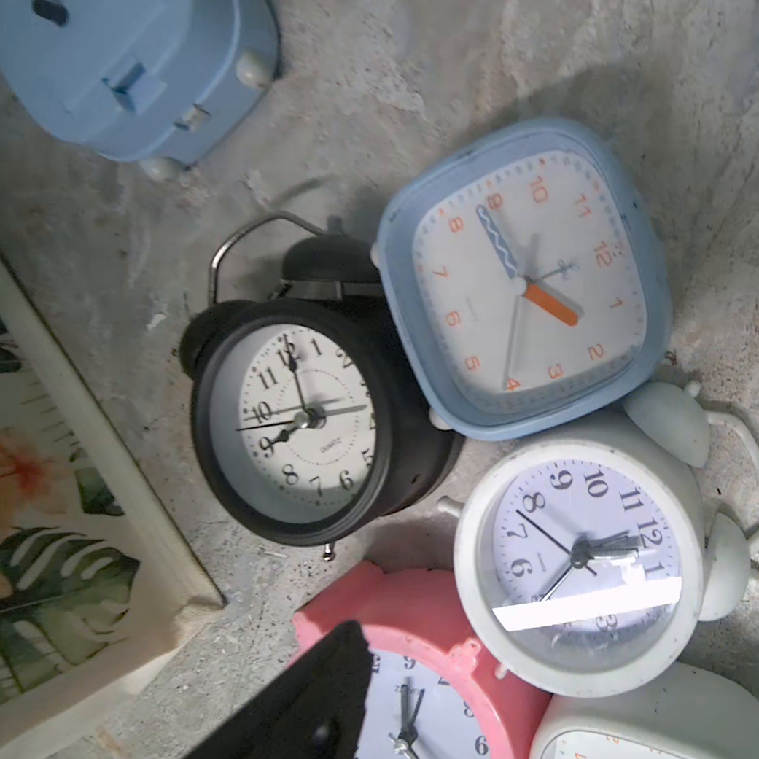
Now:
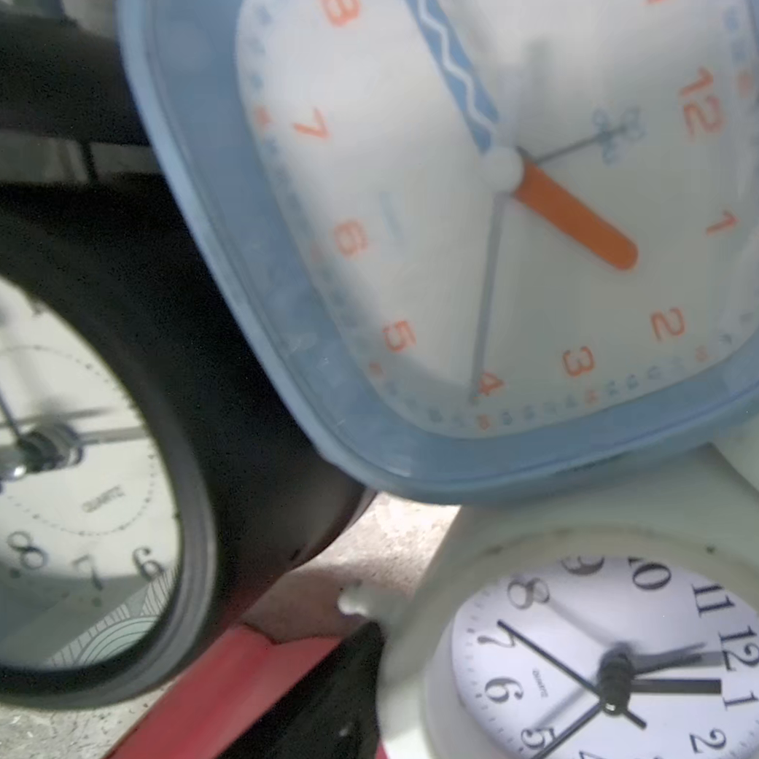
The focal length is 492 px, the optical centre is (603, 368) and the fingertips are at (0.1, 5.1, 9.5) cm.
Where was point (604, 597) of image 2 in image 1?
[574, 503]
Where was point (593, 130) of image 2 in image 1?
[557, 267]
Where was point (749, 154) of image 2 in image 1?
[625, 273]
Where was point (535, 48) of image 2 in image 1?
[533, 238]
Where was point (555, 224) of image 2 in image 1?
[542, 308]
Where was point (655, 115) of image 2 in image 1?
[584, 260]
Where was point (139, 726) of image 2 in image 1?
[318, 596]
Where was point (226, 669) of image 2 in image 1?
[358, 582]
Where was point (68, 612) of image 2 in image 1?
[304, 507]
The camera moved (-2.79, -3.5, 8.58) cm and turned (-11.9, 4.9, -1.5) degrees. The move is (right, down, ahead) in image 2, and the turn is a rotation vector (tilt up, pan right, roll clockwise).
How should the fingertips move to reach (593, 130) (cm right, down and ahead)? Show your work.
Match in image 1: (557, 267)
Lens distortion: small
Without the rotation = (557, 267) rotated by (11.9, -4.9, 1.5) degrees = (514, 150)
Parallax in x = 514 − 593 = -79 px
Pixels from centre = 514 − 603 = -89 px
Depth = (focal length × move right − pixels from centre × move ahead) ÷ parallax = (492 × (-2.79) − (-89) × 8.58) ÷ (-79) = (-1372.68 − (-763.62)) ÷ (-79) = -609.06 ÷ (-79) = 7.7 cm
Right of the camera ≈ -0.2 cm
Down from the camera ≈ -3.5 cm
Offset = (right, down, depth) − fingertips = (-0.2, -3.5, 7.7) − (0.1, 5.1, 9.5) = (-0.3, -8.6, -1.8) cm
Would the fingertips close on that exact spot? no
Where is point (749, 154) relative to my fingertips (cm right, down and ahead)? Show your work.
Match in image 1: (625, 273)
Lens distortion: small
Without the rotation = (625, 273) rotated by (11.9, -4.9, 1.5) degrees = (587, 161)
Parallax in x = 587 − 749 = -162 px
Pixels from centre = 587 − 603 = -16 px
Depth = (focal length × move right − pixels from centre × move ahead) ÷ parallax = (492 × (-2.79) − (-16) × 8.58) ÷ (-162) = (-1372.68 − (-137.28)) ÷ (-162) = -1235.4 ÷ (-162) = 7.6 cm
Right of the camera ≈ 2.2 cm
Down from the camera ≈ -3.1 cm
Offset = (right, down, depth) − fingertips = (2.2, -3.1, 7.6) − (0.1, 5.1, 9.5) = (2.1, -8.2, -1.9) cm
Would the fingertips close on that exact spot? no
